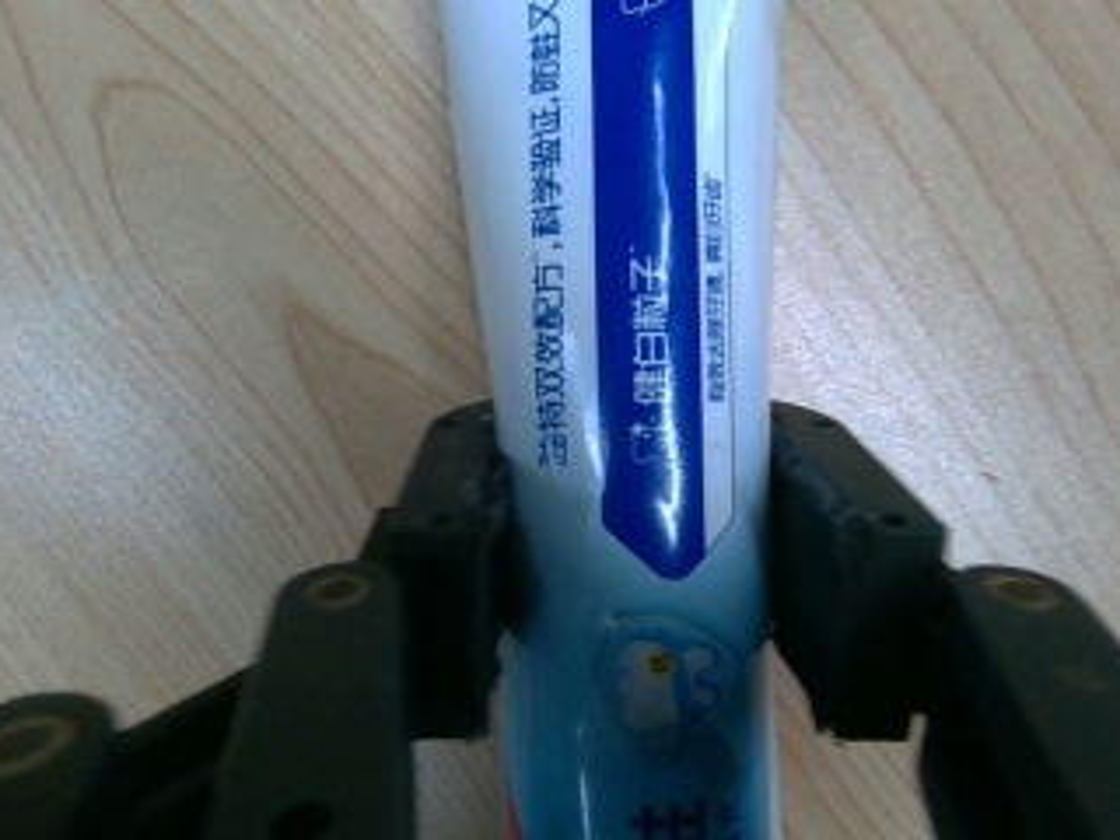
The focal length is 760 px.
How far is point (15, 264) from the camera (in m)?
0.114
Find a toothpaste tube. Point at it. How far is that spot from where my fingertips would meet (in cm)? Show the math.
Where the fingertips would meet: at (622, 463), depth ~ 11.2 cm
Toothpaste tube: at (610, 92), depth ~ 7.0 cm
Ahead = object depth - fingertip depth = 7.0 - 11.2 = -4.2 cm
Right of the fingertips ~ -0.4 cm
Down from the fingertips ~ -3.7 cm
Total distance = sqrt(ahead**2 + right**2 + down**2) = sqrt((-4.2)**2 + (-0.4)**2 + (-3.7)**2) = 5.6 cm
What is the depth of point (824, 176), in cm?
11.2
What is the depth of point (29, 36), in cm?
11.1
